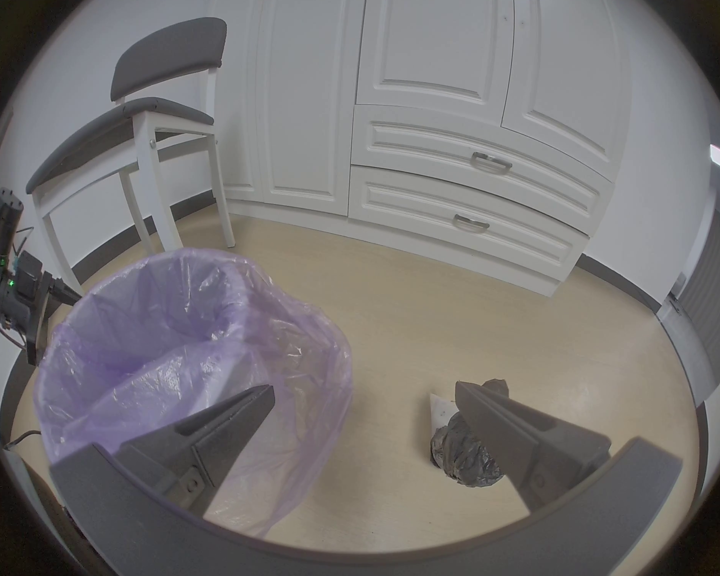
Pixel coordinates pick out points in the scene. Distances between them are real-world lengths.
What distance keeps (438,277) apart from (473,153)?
368 mm

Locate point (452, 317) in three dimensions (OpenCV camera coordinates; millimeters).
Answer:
(226, 73, 455)

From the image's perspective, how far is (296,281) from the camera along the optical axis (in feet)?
1.70

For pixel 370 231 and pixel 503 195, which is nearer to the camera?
pixel 503 195

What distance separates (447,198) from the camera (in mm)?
518

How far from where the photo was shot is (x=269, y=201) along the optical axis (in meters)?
0.76

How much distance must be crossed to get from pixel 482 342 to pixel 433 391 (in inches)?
7.18

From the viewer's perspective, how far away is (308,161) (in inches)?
23.57

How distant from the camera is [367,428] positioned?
0.858 ft

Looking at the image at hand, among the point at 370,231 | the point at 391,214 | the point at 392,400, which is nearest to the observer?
the point at 392,400

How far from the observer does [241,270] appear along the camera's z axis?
0.15 meters

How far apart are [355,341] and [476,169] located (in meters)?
0.53

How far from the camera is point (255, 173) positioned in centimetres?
69.3

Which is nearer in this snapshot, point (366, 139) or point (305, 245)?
point (366, 139)

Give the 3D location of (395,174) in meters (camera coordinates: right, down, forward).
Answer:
(0.105, -0.335, 0.532)

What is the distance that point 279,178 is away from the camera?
0.68 m

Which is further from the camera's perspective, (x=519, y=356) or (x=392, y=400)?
(x=519, y=356)

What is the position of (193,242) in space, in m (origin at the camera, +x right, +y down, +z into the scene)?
(-0.691, -0.188, 0.657)

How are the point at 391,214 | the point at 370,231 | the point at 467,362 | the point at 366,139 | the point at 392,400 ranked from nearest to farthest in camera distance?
the point at 392,400
the point at 467,362
the point at 366,139
the point at 391,214
the point at 370,231

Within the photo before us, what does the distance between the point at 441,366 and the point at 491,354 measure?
13.2 cm

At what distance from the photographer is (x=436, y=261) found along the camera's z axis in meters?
0.66

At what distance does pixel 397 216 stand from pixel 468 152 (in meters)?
0.28

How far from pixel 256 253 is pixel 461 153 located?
2.253ft
